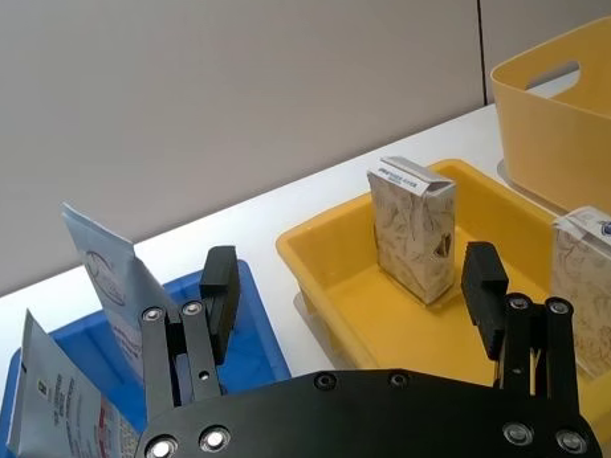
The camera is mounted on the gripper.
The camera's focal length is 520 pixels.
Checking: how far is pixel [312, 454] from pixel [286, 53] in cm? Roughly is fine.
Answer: 51cm
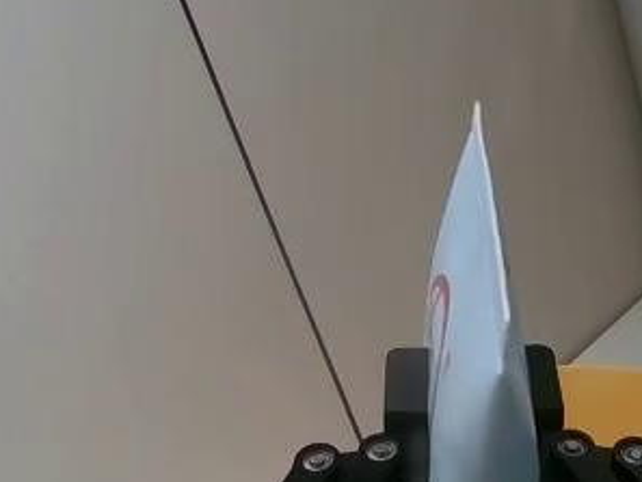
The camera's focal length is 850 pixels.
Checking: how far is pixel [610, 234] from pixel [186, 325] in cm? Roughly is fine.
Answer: 49cm
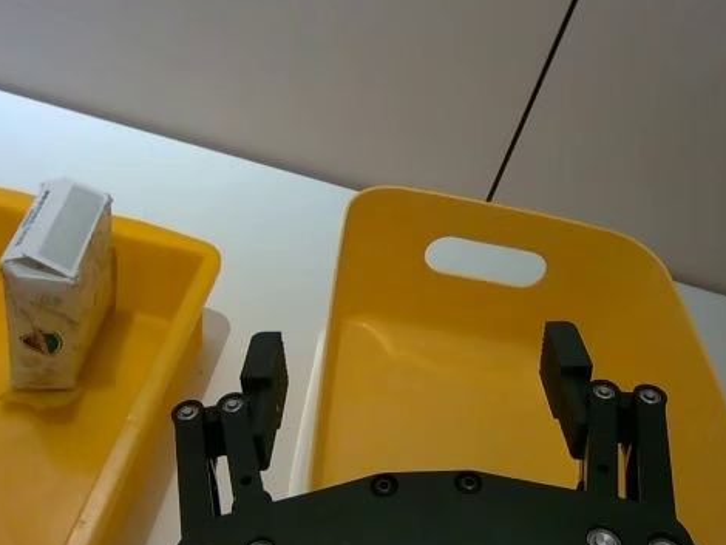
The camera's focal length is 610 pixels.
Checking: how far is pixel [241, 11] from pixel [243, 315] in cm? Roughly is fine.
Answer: 23cm
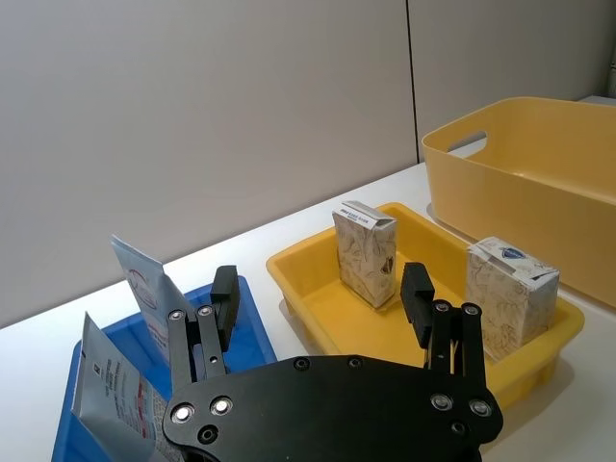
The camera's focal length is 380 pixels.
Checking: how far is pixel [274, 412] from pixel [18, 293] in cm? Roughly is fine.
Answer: 53cm
